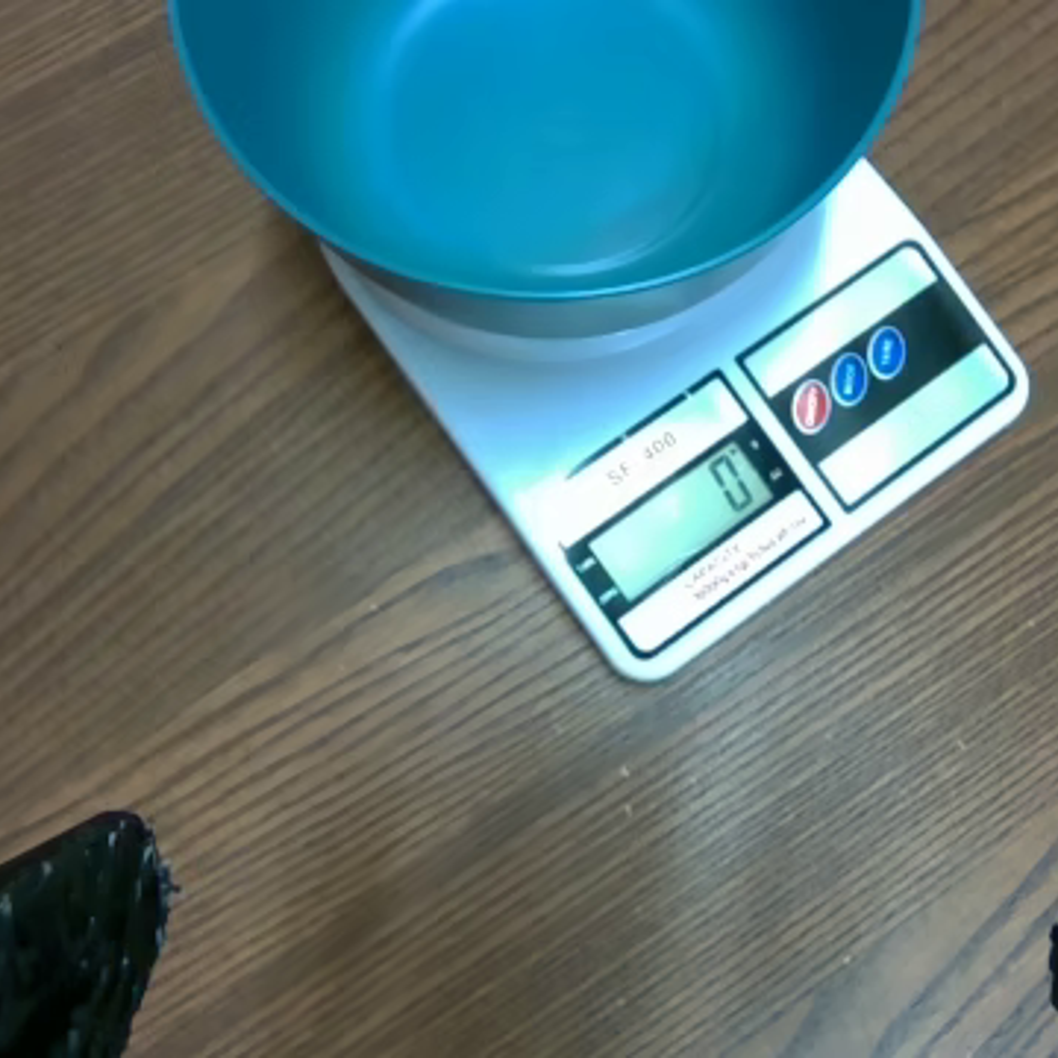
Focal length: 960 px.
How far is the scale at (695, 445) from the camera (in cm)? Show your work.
True size ≈ 15.0 cm
Edge pixels: (480, 477), (888, 190)
Apparent size = sqrt((888 - 480)^2 + (477 - 190)^2) = 499 px
Distance from the camera = focal length * true size / apparent size = 960 * 15.0 / 499 = 28.9 cm
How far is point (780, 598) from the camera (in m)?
0.285
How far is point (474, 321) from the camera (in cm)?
22.2
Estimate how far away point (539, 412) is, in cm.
27.1
